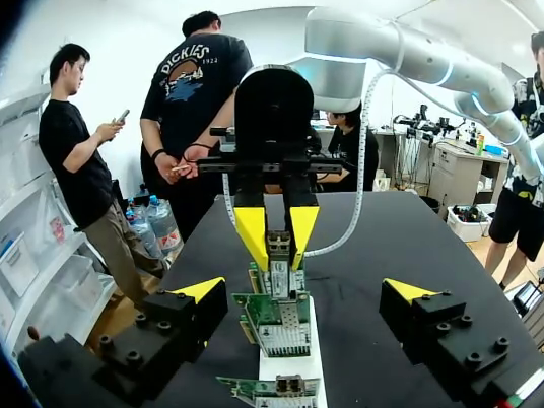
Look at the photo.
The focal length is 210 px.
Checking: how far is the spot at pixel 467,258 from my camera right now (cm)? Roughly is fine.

Roughly 31 cm from the viewpoint.

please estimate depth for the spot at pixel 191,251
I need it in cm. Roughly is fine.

I'd estimate 47 cm.

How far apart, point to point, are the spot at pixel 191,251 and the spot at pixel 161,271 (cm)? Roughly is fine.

That's roughly 110 cm.

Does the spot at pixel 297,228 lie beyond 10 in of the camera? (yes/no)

No

